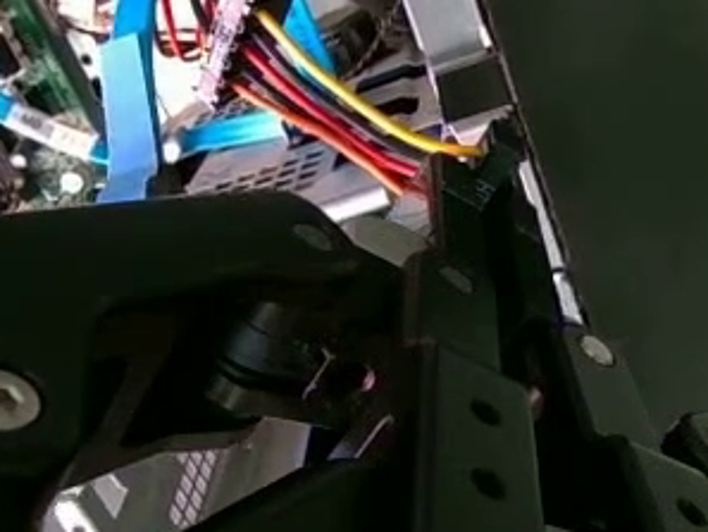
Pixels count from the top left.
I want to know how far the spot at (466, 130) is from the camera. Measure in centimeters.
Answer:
17 cm
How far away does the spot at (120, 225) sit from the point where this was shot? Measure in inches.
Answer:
4 in
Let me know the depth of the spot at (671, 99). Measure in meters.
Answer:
0.16 m
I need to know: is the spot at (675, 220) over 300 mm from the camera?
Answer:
no
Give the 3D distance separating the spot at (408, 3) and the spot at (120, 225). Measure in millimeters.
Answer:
82 mm
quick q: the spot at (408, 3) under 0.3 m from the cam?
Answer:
yes
